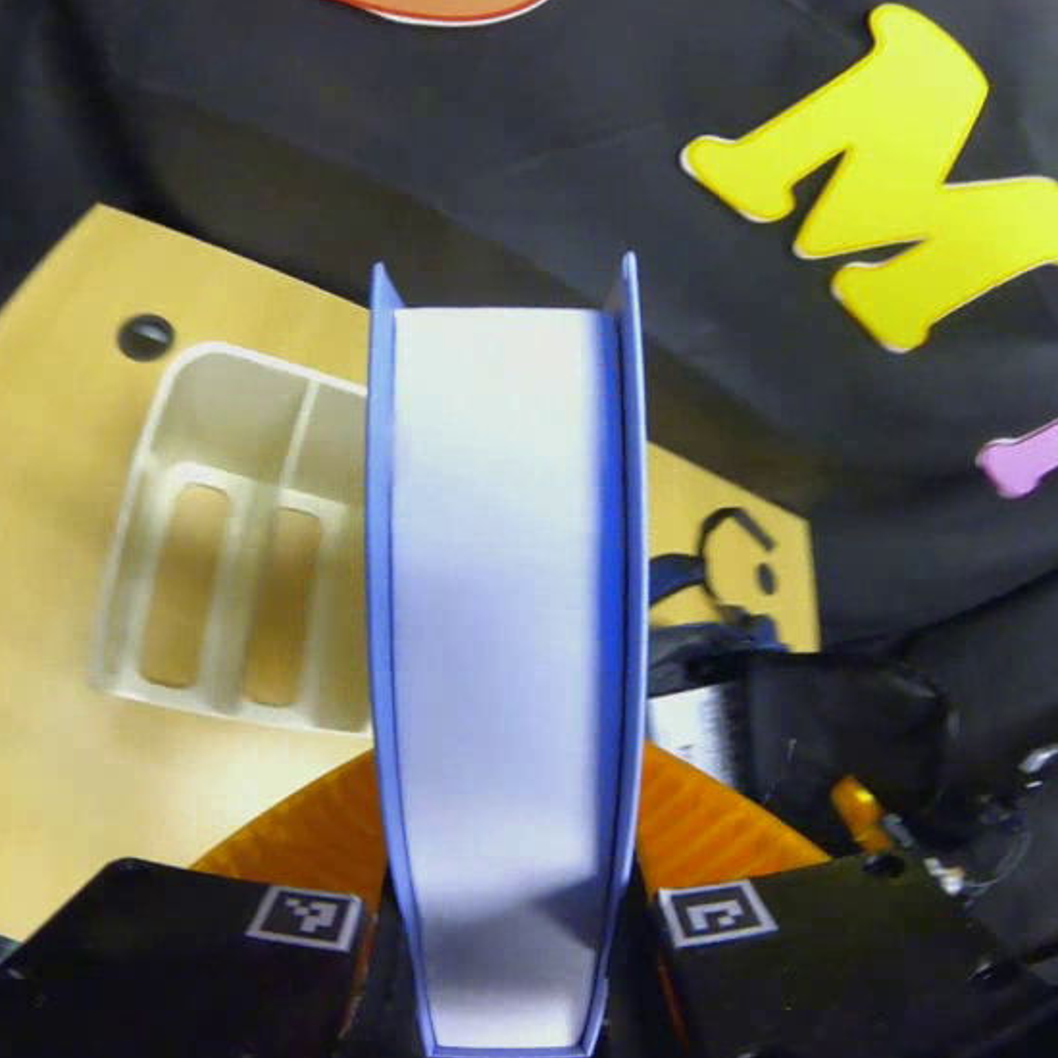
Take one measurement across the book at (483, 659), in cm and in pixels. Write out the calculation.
Physical size ≈ 4.3 cm
Edges: (369, 661), (644, 658)
Size in pixels = √((644 − 369)² + (661 − 658)²) = 275 px
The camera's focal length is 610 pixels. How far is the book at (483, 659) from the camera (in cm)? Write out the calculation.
Depth = focal length × physical size / size in pixels = 610 × 4.3 / 275 = 9.5 cm
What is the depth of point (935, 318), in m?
0.484
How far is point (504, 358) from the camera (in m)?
0.097
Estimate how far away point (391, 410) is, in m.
0.094
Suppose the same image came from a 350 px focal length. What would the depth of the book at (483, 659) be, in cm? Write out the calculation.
Depth = focal length × physical size / size in pixels = 350 × 4.3 / 275 = 5.5 cm
